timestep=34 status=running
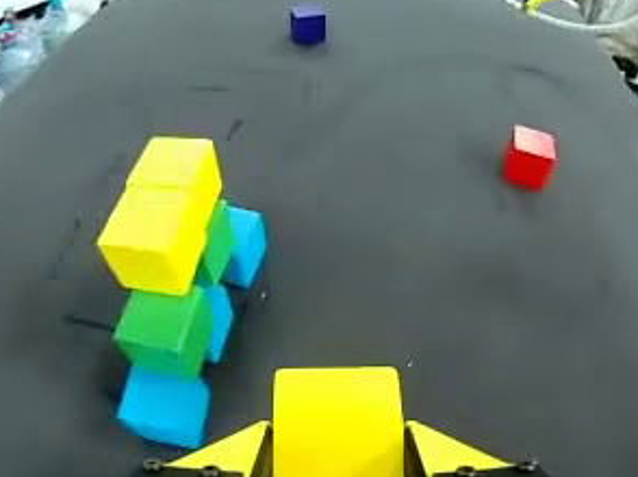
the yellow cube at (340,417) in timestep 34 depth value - 4 in
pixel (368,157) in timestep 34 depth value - 13 in
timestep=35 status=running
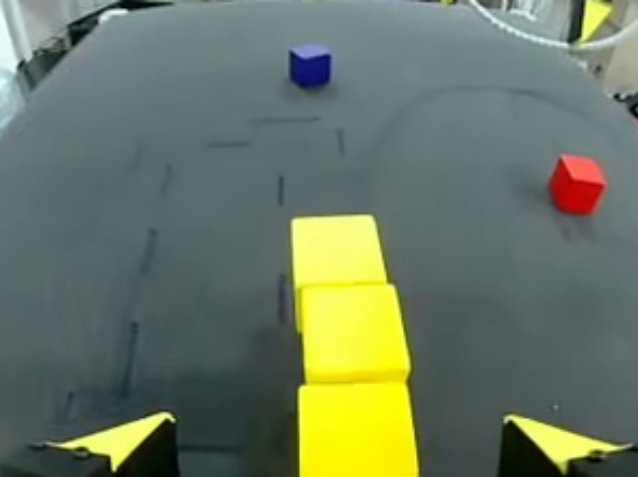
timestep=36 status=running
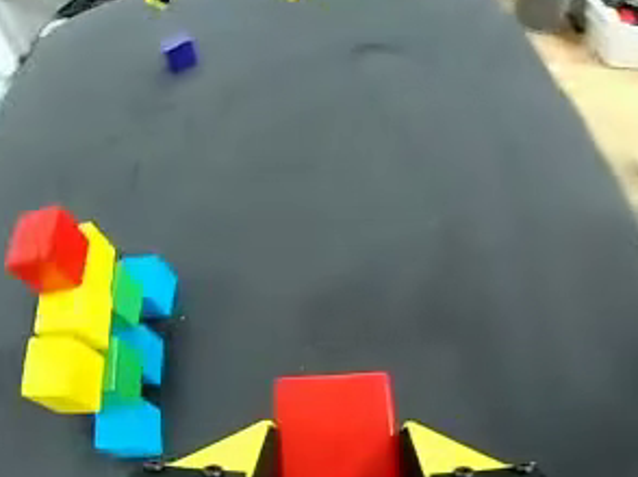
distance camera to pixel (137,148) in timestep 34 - 13 in
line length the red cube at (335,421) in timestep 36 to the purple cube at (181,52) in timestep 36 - 18 in
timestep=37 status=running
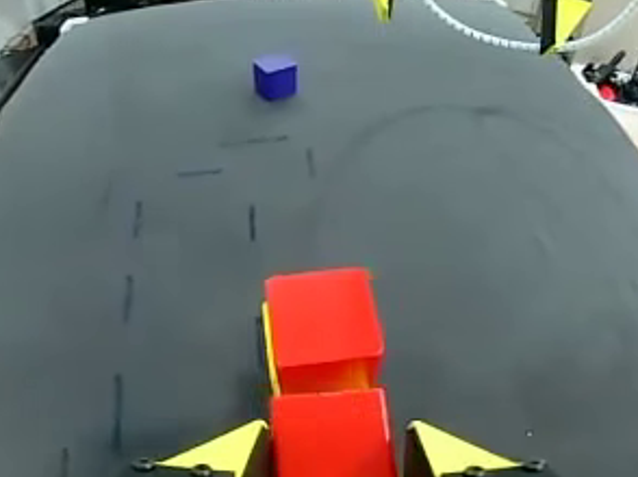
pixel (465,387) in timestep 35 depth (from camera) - 8 in
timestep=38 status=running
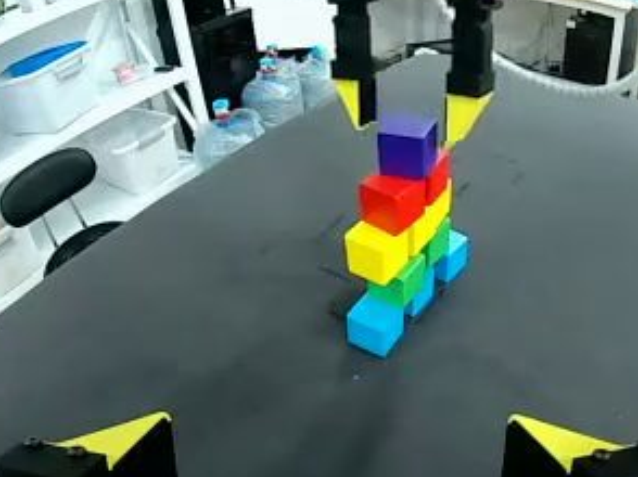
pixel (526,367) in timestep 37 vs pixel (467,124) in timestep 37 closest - Pixel (526,367) in timestep 37
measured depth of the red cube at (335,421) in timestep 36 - 4 in
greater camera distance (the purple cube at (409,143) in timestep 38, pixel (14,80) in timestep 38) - Pixel (14,80) in timestep 38
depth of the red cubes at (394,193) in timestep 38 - 11 in
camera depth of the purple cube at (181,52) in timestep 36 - 18 in
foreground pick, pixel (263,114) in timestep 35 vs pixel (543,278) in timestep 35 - Pixel (543,278) in timestep 35
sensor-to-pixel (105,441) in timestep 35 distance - 3 in
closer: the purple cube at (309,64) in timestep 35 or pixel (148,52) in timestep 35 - The purple cube at (309,64) in timestep 35
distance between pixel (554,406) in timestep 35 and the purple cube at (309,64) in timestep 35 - 14 in
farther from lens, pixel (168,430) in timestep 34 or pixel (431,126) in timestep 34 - Pixel (431,126) in timestep 34
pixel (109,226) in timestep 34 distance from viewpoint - 6 in
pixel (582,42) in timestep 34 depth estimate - 19 in
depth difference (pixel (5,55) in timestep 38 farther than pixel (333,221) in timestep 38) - 37 in
